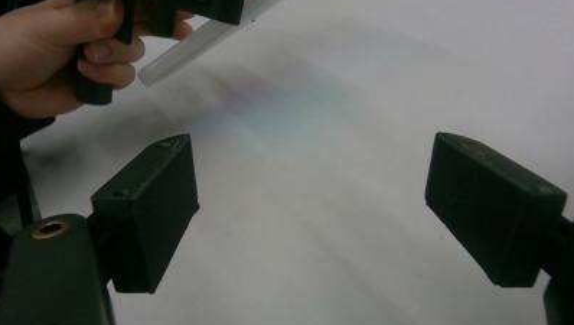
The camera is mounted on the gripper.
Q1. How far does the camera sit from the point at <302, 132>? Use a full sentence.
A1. The point at <302, 132> appears at a camera distance of 24.5 cm.

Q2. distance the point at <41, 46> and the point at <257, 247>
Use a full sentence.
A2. The vector from the point at <41, 46> to the point at <257, 247> has a length of 18.9 cm.

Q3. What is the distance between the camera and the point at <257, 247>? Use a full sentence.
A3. The point at <257, 247> lies at roughly 19.5 cm from the camera.

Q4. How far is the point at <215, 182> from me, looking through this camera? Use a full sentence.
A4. The picture puts the point at <215, 182> at a depth of 23.6 cm.

